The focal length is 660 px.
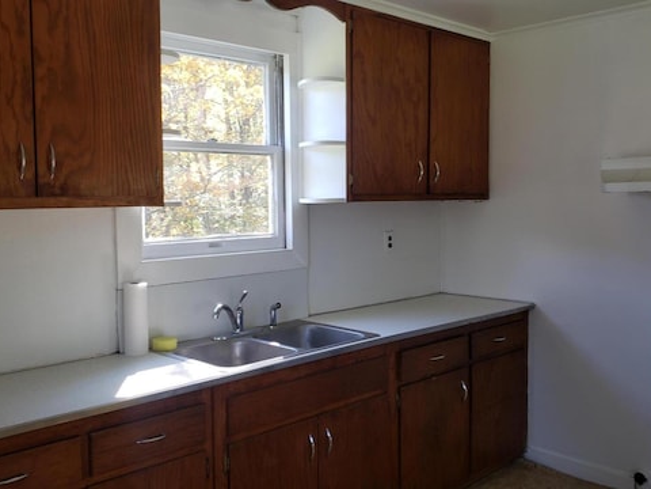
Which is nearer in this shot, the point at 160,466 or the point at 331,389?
the point at 160,466

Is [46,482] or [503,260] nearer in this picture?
[46,482]

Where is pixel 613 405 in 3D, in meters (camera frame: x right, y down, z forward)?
(1.42, 0.79, 3.23)

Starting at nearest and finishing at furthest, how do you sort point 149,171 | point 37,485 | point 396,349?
point 37,485, point 149,171, point 396,349

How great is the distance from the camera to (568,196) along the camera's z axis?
3342mm

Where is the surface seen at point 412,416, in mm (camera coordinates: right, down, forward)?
(380, 745, 2872)

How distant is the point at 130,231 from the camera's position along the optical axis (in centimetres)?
252

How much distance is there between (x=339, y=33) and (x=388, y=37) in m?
0.26

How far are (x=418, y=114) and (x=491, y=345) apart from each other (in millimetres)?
1189

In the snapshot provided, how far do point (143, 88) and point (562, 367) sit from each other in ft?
8.09

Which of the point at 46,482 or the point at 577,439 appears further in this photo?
the point at 577,439

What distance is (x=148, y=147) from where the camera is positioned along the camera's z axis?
222 centimetres

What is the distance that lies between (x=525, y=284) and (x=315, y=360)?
158cm

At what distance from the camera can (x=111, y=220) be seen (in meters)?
2.47

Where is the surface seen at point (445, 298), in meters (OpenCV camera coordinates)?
(0.68, 0.30, 3.72)

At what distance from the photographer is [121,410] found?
191cm

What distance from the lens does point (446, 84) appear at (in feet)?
11.0

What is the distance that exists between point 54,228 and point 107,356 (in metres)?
0.50

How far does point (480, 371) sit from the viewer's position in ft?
10.5

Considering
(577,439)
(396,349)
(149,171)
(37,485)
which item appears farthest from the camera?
(577,439)

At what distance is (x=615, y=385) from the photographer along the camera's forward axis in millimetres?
3221

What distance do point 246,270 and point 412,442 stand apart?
1.04m

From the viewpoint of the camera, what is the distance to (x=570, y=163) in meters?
3.33
